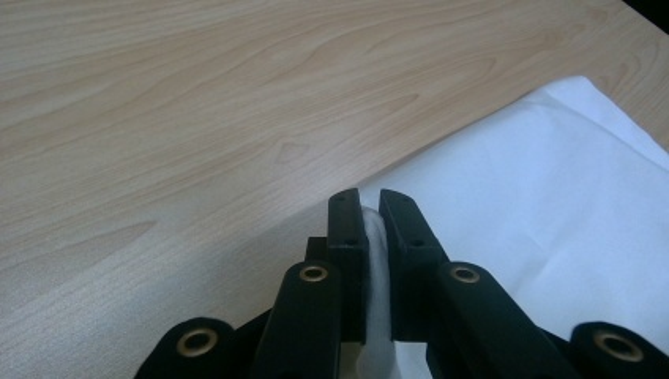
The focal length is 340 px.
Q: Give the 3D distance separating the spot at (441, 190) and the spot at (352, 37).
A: 13.5 centimetres
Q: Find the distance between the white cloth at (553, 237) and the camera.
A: 18.5 centimetres
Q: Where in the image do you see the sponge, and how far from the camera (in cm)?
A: not found
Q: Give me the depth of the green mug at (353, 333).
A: can't see any green mug
